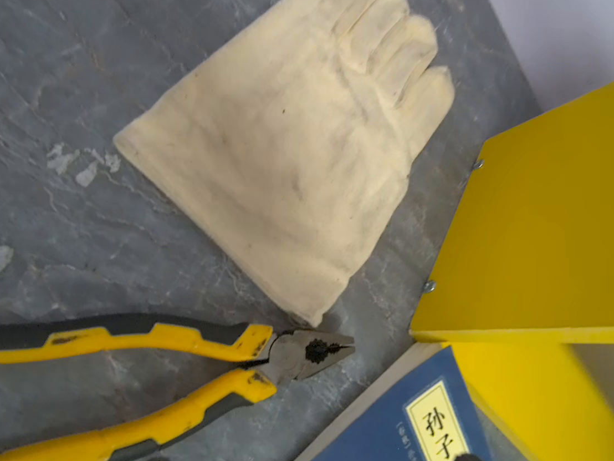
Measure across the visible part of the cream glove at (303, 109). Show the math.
True span: about 13.6 cm
Edge pixels: (231, 39), (399, 203)
Span in the image = sqrt((399 - 231)^2 + (203 - 39)^2) = 235 px
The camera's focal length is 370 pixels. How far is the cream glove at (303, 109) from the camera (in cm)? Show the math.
Depth = focal length * true span / span in the image = 370 * 13.6 / 235 = 21.4 cm
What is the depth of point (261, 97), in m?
0.212
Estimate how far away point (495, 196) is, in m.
0.281
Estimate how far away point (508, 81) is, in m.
0.391
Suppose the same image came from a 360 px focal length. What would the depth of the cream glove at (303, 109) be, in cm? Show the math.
Depth = focal length * true span / span in the image = 360 * 13.6 / 235 = 20.8 cm
